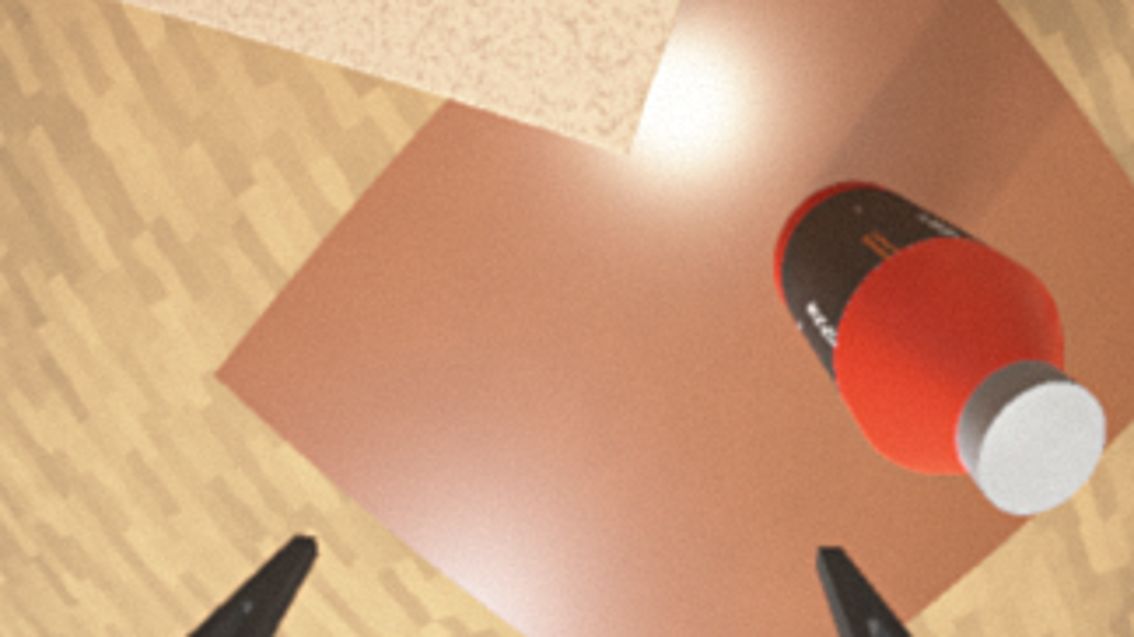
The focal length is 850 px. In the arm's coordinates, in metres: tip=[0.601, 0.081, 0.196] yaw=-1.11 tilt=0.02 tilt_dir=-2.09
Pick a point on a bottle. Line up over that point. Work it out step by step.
Bottle: at (939, 344)
Spot straight below the gripper: (591, 278)
Offset right in the picture ≈ 0.081 m
Offset up in the picture ≈ 0.020 m (measured in the arm's xy plane; from this camera angle, the point appears below the landing spot)
Picture right, in the arm's axes = (cos(yaw), sin(yaw)) = (cos(-1.11), sin(-1.11)) = (0.445, -0.896)
Picture up, in the arm's axes = (-sin(yaw), cos(yaw)) = (0.896, 0.445)
Move = offset right × picture right + offset up × picture up = 0.081 × (0.445, -0.896) + 0.020 × (0.896, 0.445) = (0.054, -0.064) m
Target = tip + move = (0.601, 0.081) + (0.054, -0.064) = (0.655, 0.017) m
Length of the move = √(0.054² + (-0.064)²) = 0.084 m
Lined up to begin with (within 0.02 m)? 0.084 ≥ 0.02, so no
